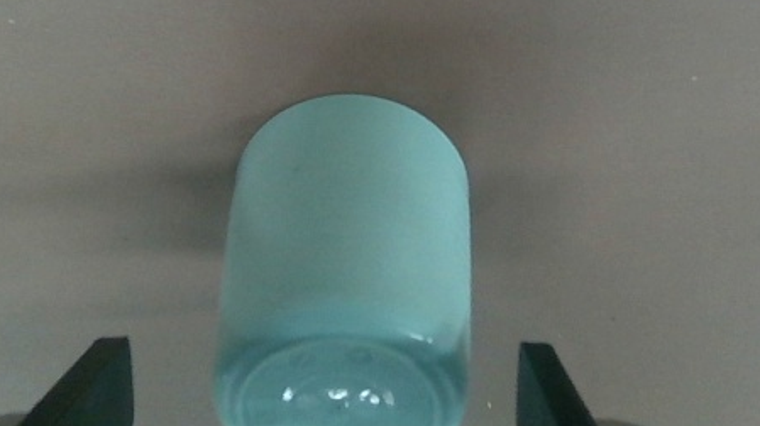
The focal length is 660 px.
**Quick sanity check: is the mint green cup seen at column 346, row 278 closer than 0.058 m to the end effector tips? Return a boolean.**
true

